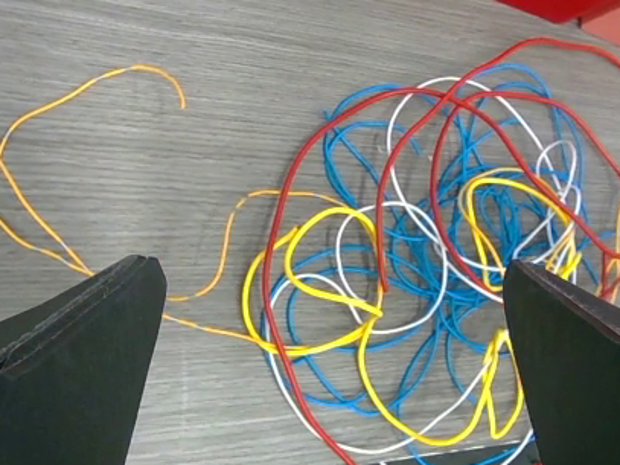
What's the distance between the spot at pixel (267, 445) and the spot at pixel (270, 354), in inches? Format: JSON
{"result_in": 1.8}

Would you say the spot at pixel (69, 264) lies more than 6 inches from where the camera is? Format: JSON
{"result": true}

Guess how far the spot at pixel (520, 275) is from the lens. [inches] Format: JSON
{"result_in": 5.4}

